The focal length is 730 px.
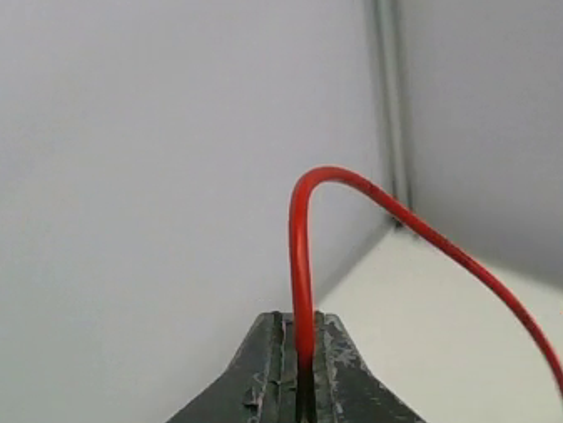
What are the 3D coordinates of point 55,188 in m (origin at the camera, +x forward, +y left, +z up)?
(0.564, 0.172, 0.017)

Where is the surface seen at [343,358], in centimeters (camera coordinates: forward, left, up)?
(11.0, -1.0, -2.2)

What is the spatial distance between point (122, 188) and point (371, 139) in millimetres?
370

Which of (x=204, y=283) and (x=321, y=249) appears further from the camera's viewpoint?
(x=321, y=249)

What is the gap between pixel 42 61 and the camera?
0.53 meters

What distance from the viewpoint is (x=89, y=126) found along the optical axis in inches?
22.44

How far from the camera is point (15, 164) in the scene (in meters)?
0.53

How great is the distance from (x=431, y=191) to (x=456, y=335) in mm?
208

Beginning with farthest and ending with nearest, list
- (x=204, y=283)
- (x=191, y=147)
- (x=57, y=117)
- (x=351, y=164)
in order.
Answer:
(x=351, y=164)
(x=204, y=283)
(x=191, y=147)
(x=57, y=117)

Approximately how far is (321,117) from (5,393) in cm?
41.8

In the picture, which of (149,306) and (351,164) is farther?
(351,164)

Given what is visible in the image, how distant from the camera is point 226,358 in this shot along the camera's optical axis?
0.80m

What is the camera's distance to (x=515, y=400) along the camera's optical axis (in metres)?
0.71

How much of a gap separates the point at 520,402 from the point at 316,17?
0.44m

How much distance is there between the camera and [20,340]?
23.00 inches

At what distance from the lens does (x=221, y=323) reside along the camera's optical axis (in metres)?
0.77

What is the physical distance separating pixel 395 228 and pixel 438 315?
165 mm

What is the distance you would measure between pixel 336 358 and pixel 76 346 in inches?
22.00

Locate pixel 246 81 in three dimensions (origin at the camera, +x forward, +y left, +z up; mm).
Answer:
(687, 32, 121)

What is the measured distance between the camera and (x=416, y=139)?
0.89 metres

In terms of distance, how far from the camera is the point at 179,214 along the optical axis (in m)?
0.67

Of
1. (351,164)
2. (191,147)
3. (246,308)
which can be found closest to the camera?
(191,147)

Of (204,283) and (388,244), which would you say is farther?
(388,244)
